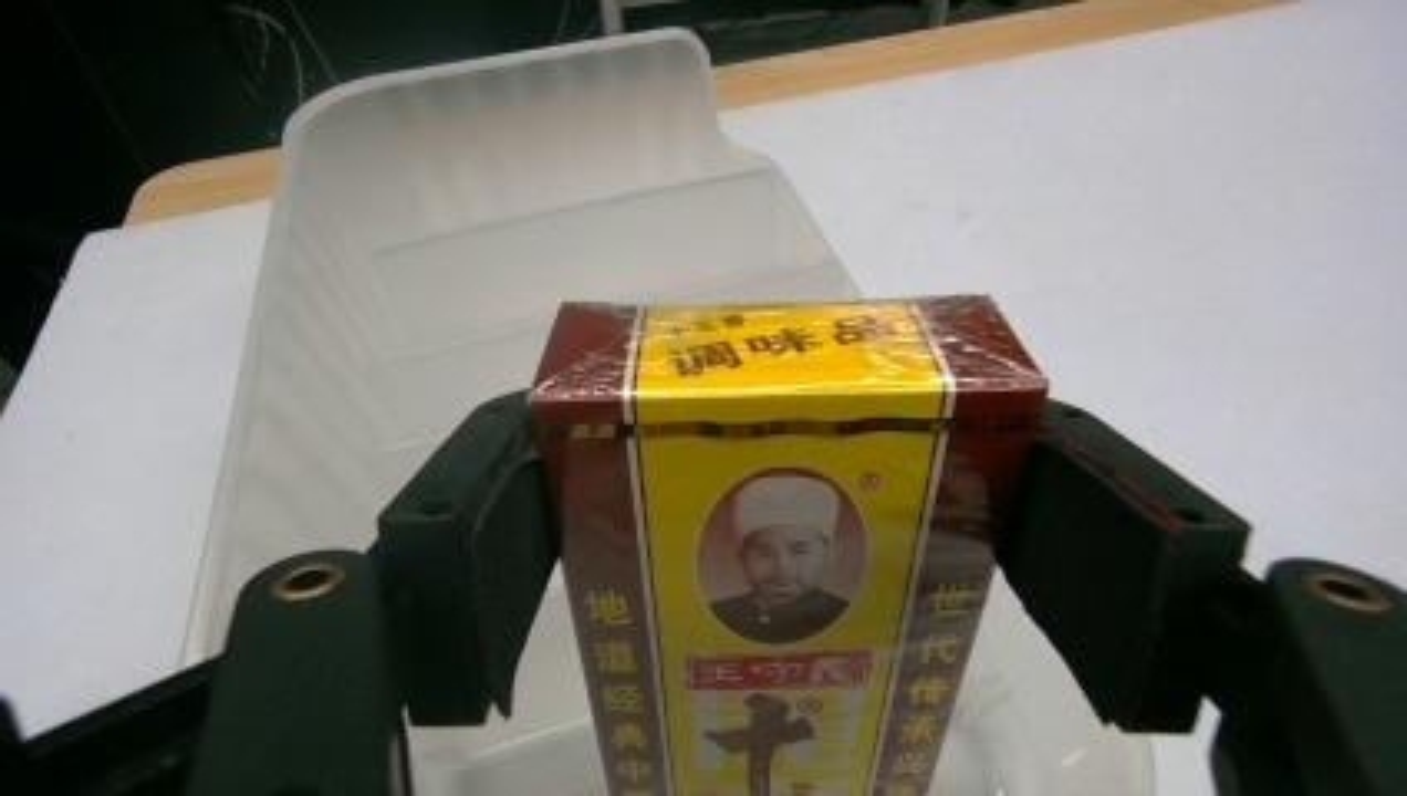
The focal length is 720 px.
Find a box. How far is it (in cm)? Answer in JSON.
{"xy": [784, 442], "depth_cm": 8.0}
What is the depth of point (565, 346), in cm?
8.6
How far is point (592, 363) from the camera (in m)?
0.08
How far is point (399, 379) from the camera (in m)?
0.19
